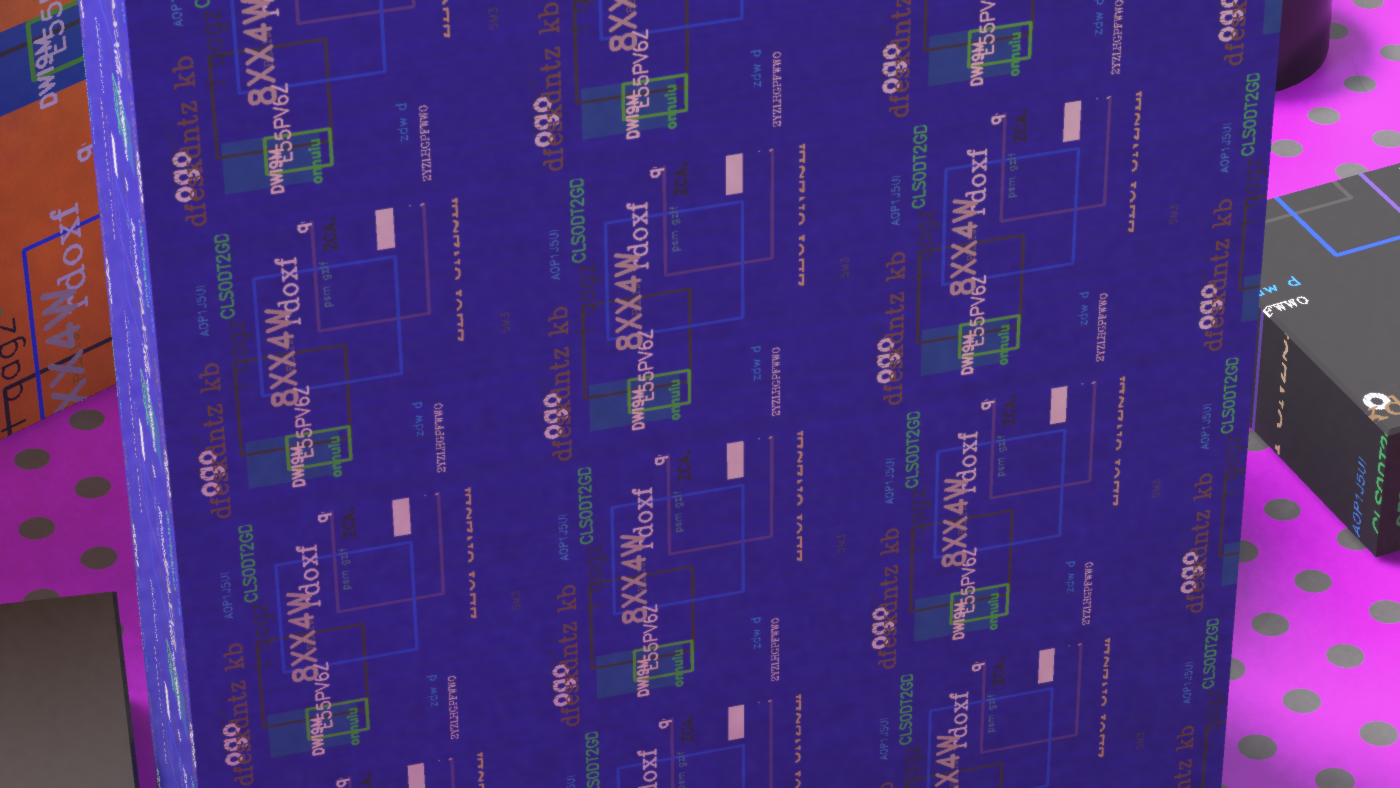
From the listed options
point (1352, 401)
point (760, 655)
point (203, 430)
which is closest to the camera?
point (203, 430)

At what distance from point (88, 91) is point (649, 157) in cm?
9.2

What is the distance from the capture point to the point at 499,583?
0.695 meters

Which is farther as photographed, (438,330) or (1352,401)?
(1352,401)

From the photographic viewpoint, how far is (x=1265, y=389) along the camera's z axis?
862 mm

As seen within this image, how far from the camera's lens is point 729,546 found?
70.2cm

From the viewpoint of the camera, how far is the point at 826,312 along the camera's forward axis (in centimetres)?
68.2

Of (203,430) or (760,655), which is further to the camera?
(760,655)

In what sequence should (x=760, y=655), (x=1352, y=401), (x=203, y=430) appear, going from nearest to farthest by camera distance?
1. (x=203, y=430)
2. (x=760, y=655)
3. (x=1352, y=401)

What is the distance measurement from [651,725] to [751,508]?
0.042 metres

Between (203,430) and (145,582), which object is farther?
(145,582)

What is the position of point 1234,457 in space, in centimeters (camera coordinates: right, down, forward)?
(8.3, 1.0, 72.0)

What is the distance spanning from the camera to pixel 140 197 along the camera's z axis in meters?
0.642

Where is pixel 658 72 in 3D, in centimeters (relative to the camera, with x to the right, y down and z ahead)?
(-0.6, -4.5, 65.0)

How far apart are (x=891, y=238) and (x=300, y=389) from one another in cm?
8.9

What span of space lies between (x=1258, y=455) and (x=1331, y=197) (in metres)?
0.055

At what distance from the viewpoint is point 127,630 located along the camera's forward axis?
0.825m

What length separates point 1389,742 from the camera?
79.8cm

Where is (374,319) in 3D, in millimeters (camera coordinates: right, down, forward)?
(-47, -11, 661)

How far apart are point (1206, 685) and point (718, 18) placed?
16.1cm

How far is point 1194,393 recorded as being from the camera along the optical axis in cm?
71.0

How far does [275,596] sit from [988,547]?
11.3 cm

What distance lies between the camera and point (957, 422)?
0.701 m
